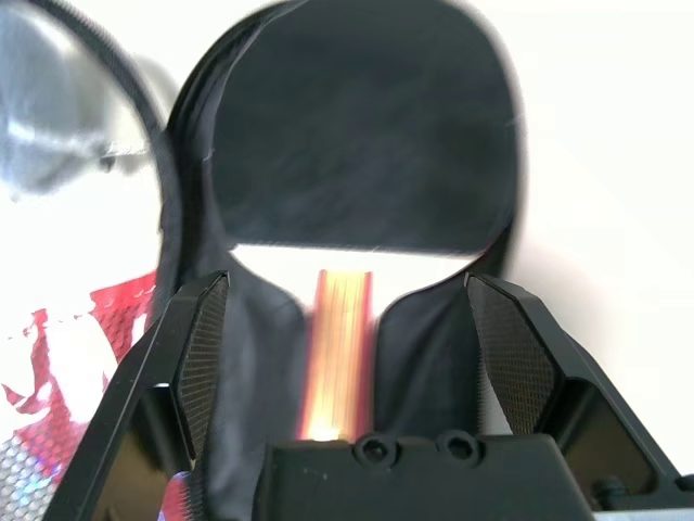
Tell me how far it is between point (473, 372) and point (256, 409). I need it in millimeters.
Approx. 102 mm
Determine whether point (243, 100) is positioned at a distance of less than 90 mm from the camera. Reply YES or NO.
NO
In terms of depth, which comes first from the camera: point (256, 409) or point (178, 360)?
Point (178, 360)
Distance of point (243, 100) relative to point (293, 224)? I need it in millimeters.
Approx. 69 mm
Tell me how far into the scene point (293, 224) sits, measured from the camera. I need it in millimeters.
Approx. 209 mm
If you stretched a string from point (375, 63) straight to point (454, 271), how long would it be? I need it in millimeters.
Approx. 108 mm
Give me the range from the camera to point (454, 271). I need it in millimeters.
Approx. 191 mm
